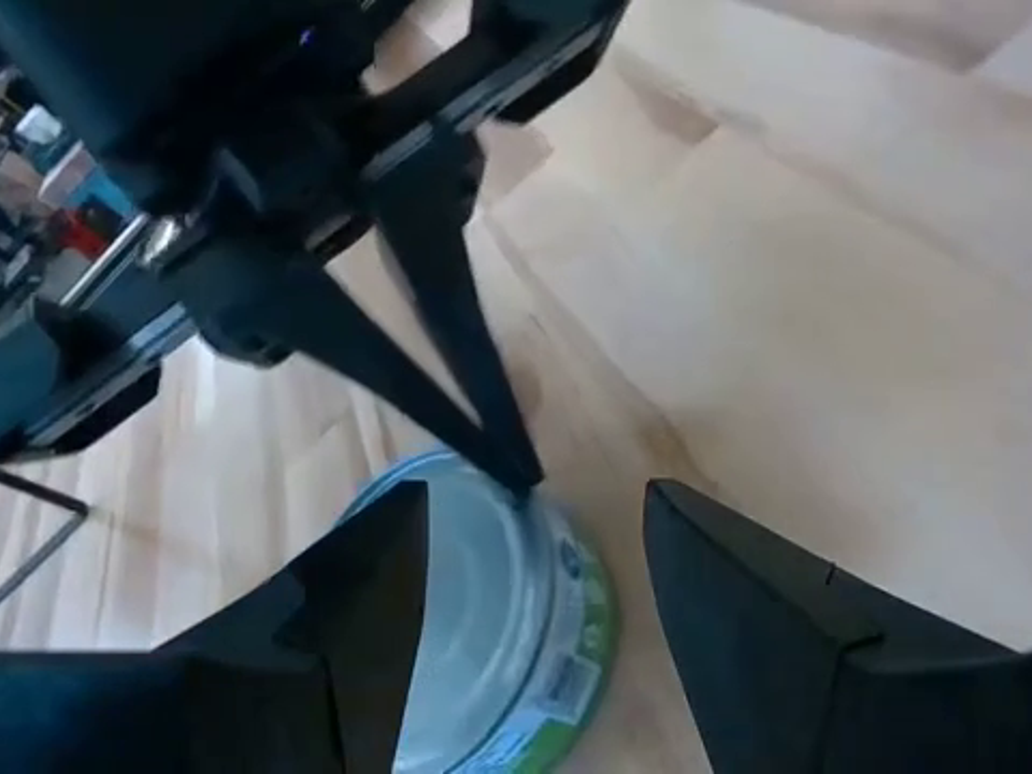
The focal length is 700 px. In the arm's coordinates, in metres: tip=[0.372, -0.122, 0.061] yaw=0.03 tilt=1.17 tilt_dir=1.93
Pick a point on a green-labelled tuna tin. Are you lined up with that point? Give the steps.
Green-labelled tuna tin: pixel (517, 635)
Going straight down, the gripper lands at: (730, 650)
Gap right in the picture ≈ -0.033 m
Gap up in the picture ≈ 0.000 m
Picture right, in the arm's axes = (cos(yaw), sin(yaw)) = (cos(0.03), sin(0.03)) = (1.000, 0.030)
Picture up, in the arm's axes = (-sin(yaw), cos(yaw)) = (-0.030, 1.000)
Move = gap right × picture right + gap up × picture up = -0.033 × (1.000, 0.030) + 0.000 × (-0.030, 1.000) = (-0.033, -0.001) m
New position = tip + move = (0.372, -0.122) + (-0.033, -0.001) = (0.339, -0.123) m
Length of the move = √((-0.033)² + (-0.001)²) = 0.033 m
Lined up (within 0.02 m)? 0.033 ≥ 0.02, so no
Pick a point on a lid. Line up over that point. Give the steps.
Lid: pixel (489, 590)
Going straight down, the gripper lands at: (730, 650)
Gap right in the picture ≈ -0.039 m
Gap up in the picture ≈ 0.011 m
Picture right, in the arm's axes = (cos(yaw), sin(yaw)) = (cos(0.03), sin(0.03)) = (1.000, 0.030)
Picture up, in the arm's axes = (-sin(yaw), cos(yaw)) = (-0.030, 1.000)
Move = gap right × picture right + gap up × picture up = -0.039 × (1.000, 0.030) + 0.011 × (-0.030, 1.000) = (-0.039, 0.010) m
New position = tip + move = (0.372, -0.122) + (-0.039, 0.010) = (0.333, -0.112) m
Length of the move = √((-0.039)² + 0.010²) = 0.040 m
Lined up before moving (within 0.02 m)? 0.040 ≥ 0.02, so no
